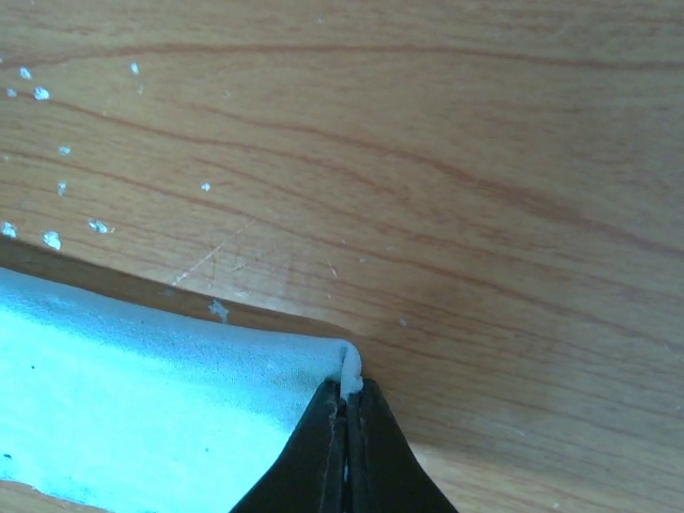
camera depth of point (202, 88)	8.7 centimetres
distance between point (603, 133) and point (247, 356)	8.5 centimetres
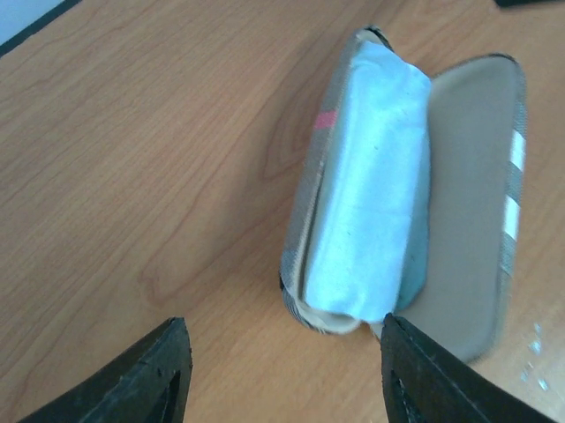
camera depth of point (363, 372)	17.2 centimetres
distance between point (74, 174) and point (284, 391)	17.5 centimetres
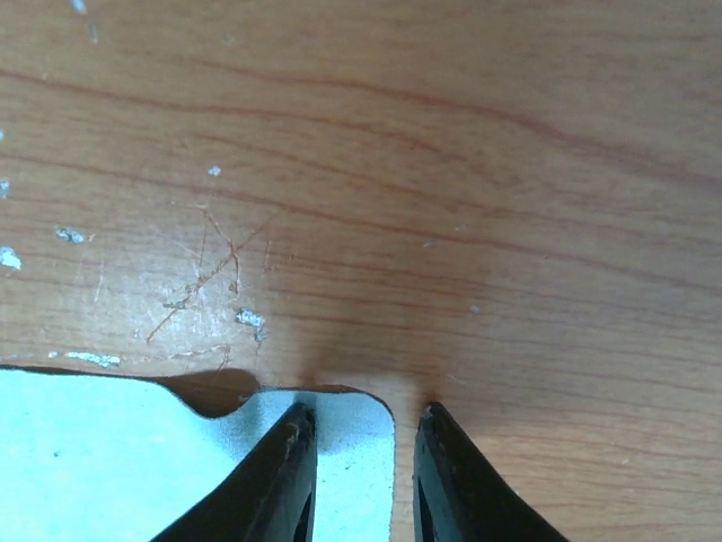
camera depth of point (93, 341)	8.8 centimetres
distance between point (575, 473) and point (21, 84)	13.2 centimetres
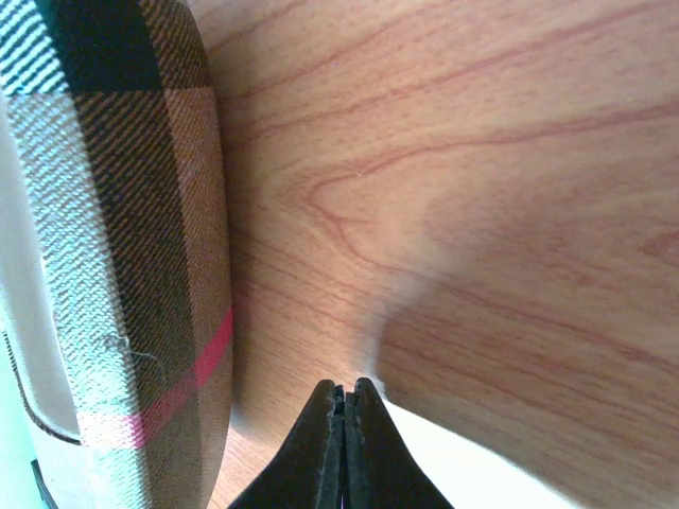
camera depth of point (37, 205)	6.3 centimetres
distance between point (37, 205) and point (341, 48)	6.1 centimetres
